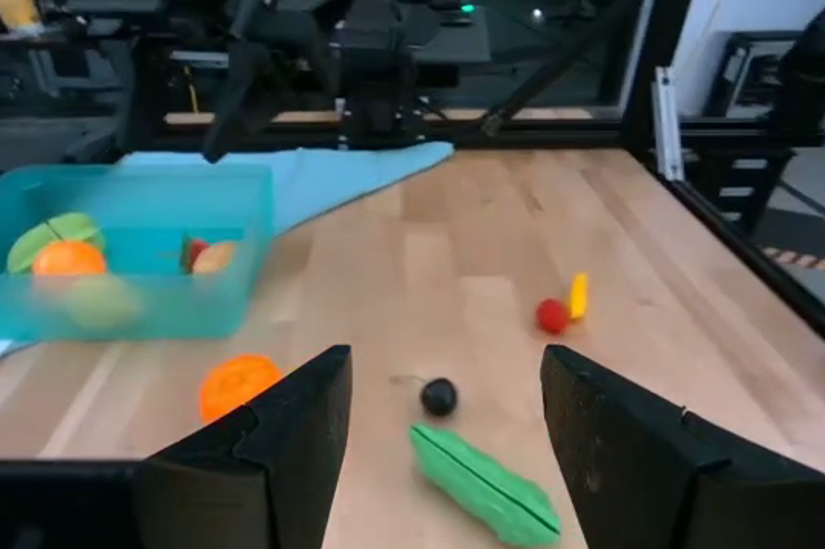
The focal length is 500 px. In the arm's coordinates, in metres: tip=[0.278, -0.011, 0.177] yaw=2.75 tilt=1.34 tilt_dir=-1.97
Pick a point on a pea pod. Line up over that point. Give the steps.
Pea pod: at (485, 480)
Spot straight below the gripper: below the picture
Offset right in the picture ≈ 0.033 m
Offset up in the picture ≈ 0.077 m
Picture right, in the arm's axes = (cos(yaw), sin(yaw)) = (cos(2.75), sin(2.75)) = (-0.924, 0.382)
Picture up, in the arm's axes = (-sin(yaw), cos(yaw)) = (-0.382, -0.924)
Move = offset right · picture right + offset up · picture up = 0.033 · (-0.924, 0.382) + 0.077 · (-0.382, -0.924) = (-0.060, -0.059) m
New position = tip + move = (0.278, -0.011) + (-0.060, -0.059) = (0.218, -0.070) m
Distance to move = √((-0.060)² + (-0.059)²) = 0.084 m
Lined up already (within 0.02 m)? 0.084 ≥ 0.02, so no
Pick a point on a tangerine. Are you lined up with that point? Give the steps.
Tangerine: at (238, 384)
Spot straight below the gripper: below the picture
Offset right in the picture ≈ -0.108 m
Offset up in the picture ≈ 0.132 m
Picture right, in the arm's axes = (cos(yaw), sin(yaw)) = (cos(2.75), sin(2.75)) = (-0.924, 0.382)
Picture up, in the arm's axes = (-sin(yaw), cos(yaw)) = (-0.382, -0.924)
Move = offset right · picture right + offset up · picture up = -0.108 · (-0.924, 0.382) + 0.132 · (-0.382, -0.924) = (0.049, -0.163) m
New position = tip + move = (0.278, -0.011) + (0.049, -0.163) = (0.327, -0.174) m
Distance to move = √(0.049² + (-0.163)²) = 0.170 m
Lined up (within 0.02 m)? 0.170 ≥ 0.02, so no
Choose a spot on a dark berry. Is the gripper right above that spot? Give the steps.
Dark berry: at (440, 397)
Spot straight below the gripper: below the picture
Offset right in the picture ≈ 0.014 m
Offset up in the picture ≈ 0.142 m
Picture right, in the arm's axes = (cos(yaw), sin(yaw)) = (cos(2.75), sin(2.75)) = (-0.924, 0.382)
Picture up, in the arm's axes = (-sin(yaw), cos(yaw)) = (-0.382, -0.924)
Move = offset right · picture right + offset up · picture up = 0.014 · (-0.924, 0.382) + 0.142 · (-0.382, -0.924) = (-0.067, -0.126) m
New position = tip + move = (0.278, -0.011) + (-0.067, -0.126) = (0.211, -0.137) m
Distance to move = √((-0.067)² + (-0.126)²) = 0.143 m
Lined up (within 0.02 m)? 0.143 ≥ 0.02, so no
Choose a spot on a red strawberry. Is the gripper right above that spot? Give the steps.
Red strawberry: at (552, 315)
Spot straight below the gripper: below the picture
Offset right in the picture ≈ 0.105 m
Offset up in the picture ≈ 0.225 m
Picture right, in the arm's axes = (cos(yaw), sin(yaw)) = (cos(2.75), sin(2.75)) = (-0.924, 0.382)
Picture up, in the arm's axes = (-sin(yaw), cos(yaw)) = (-0.382, -0.924)
Move = offset right · picture right + offset up · picture up = 0.105 · (-0.924, 0.382) + 0.225 · (-0.382, -0.924) = (-0.183, -0.168) m
New position = tip + move = (0.278, -0.011) + (-0.183, -0.168) = (0.095, -0.179) m
Distance to move = √((-0.183)² + (-0.168)²) = 0.248 m
Lined up (within 0.02 m)? 0.248 ≥ 0.02, so no
